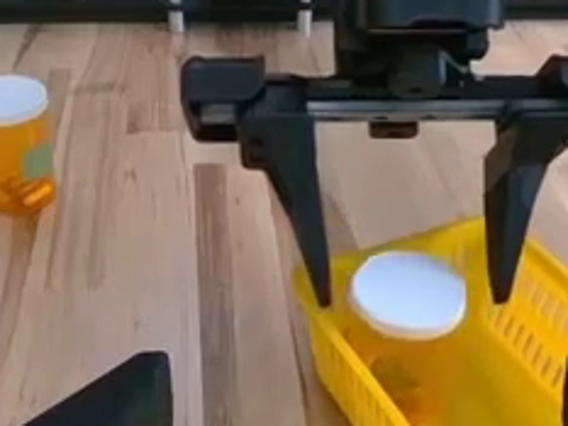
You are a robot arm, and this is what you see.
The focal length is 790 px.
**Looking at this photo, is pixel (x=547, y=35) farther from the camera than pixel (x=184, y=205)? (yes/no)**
yes

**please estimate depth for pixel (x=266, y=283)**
16.2 inches

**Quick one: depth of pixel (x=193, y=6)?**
26.2 inches

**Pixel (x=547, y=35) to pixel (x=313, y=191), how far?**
18.2 inches

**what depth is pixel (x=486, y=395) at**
14.0 inches

